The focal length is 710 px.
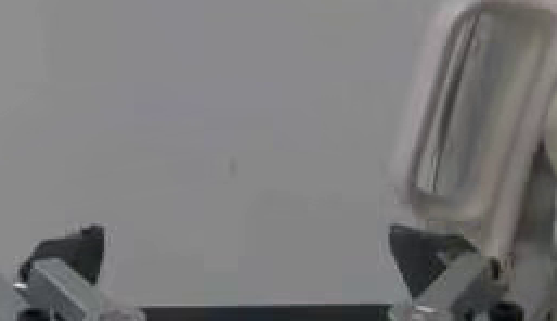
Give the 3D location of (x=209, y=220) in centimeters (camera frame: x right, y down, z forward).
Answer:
(-5.5, 4.5, 56.1)

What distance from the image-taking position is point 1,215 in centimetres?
54.2

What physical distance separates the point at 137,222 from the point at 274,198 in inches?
4.23

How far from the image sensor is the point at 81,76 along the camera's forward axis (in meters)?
0.533

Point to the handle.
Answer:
[482, 113]

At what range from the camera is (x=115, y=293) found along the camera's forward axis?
561 mm

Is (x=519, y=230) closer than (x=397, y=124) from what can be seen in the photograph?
Yes

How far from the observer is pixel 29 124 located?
0.534 metres

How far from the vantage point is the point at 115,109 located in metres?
0.540

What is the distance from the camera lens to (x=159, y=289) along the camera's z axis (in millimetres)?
565

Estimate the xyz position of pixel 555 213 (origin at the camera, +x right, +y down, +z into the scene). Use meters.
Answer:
(0.149, 0.027, 0.408)

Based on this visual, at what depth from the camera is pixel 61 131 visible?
53.7cm

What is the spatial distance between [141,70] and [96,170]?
0.085 meters

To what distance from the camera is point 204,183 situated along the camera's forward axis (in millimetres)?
556

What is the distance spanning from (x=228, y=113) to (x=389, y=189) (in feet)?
0.456

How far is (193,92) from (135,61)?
1.99 inches

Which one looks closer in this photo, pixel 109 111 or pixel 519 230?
pixel 519 230
